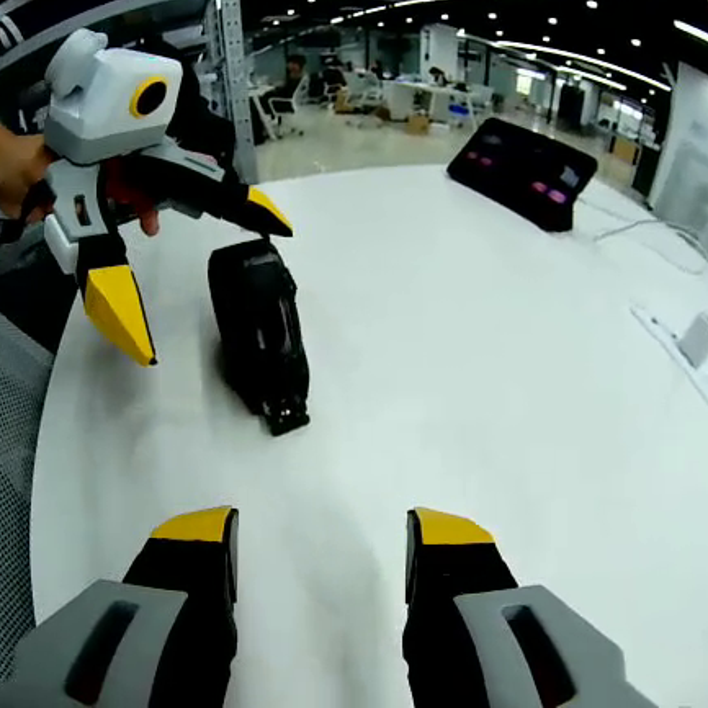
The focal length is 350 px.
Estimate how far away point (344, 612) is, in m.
0.129
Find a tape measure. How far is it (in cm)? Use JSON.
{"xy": [260, 332], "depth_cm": 18.8}
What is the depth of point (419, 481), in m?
0.175
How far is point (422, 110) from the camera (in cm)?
322.2
